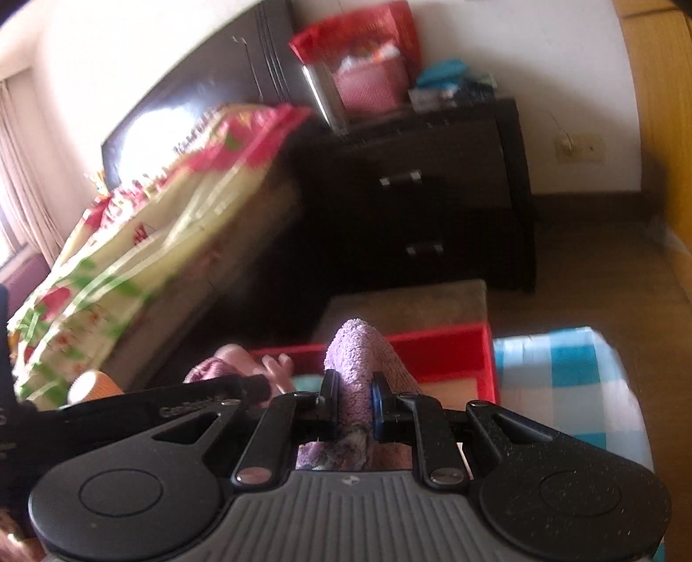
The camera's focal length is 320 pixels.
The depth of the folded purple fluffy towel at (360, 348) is 12.4 centimeters.
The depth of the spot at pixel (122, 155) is 144.3 centimeters.
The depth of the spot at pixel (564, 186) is 87.6 centimeters.
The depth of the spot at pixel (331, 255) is 90.8 centimeters.
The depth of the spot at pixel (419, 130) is 61.5 centimeters.
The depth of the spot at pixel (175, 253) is 52.2 centimeters.
